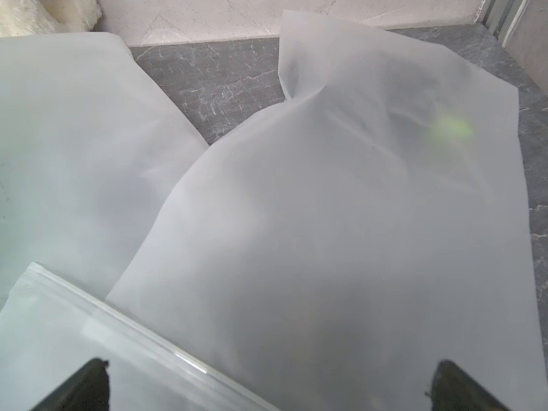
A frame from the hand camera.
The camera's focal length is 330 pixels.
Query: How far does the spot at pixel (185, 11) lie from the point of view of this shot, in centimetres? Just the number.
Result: 39.7
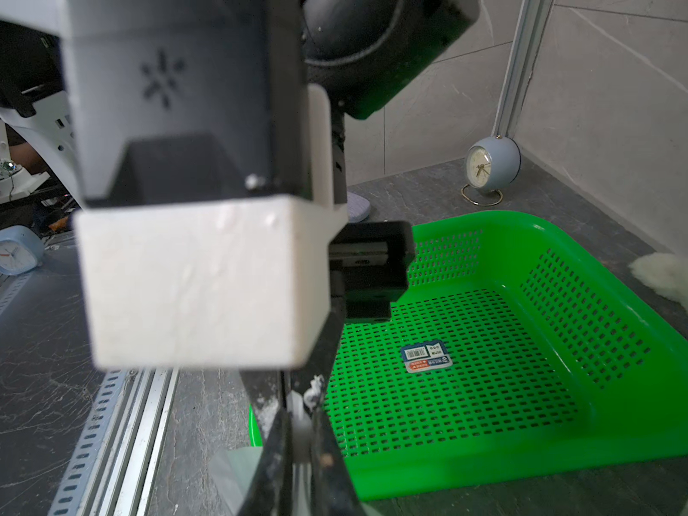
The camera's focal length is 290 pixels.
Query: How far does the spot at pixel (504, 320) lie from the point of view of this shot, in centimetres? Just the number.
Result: 41.1
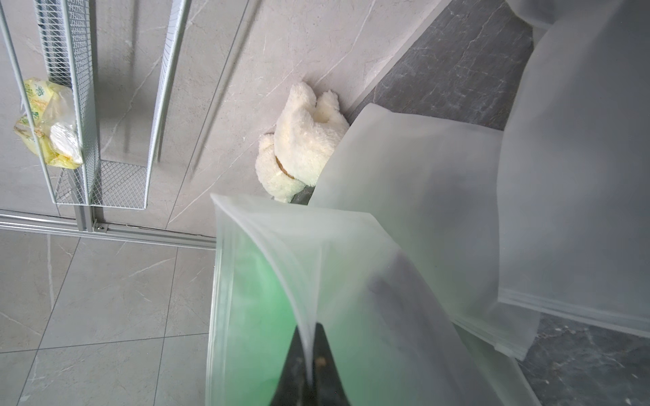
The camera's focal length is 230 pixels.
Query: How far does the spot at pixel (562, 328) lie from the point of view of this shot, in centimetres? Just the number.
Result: 17.8
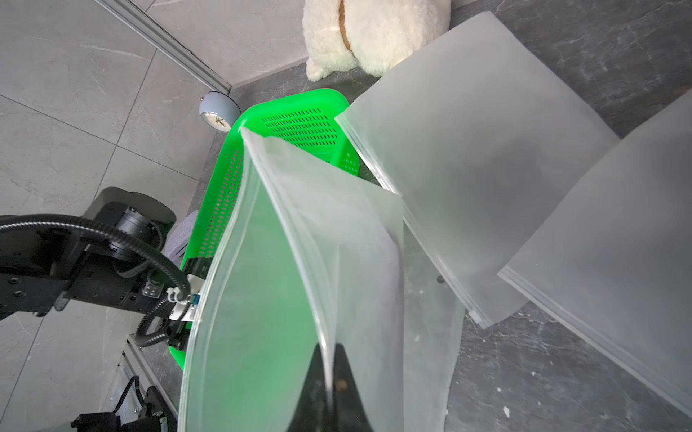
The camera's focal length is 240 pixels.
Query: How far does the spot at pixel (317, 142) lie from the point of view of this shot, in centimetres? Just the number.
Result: 39.3
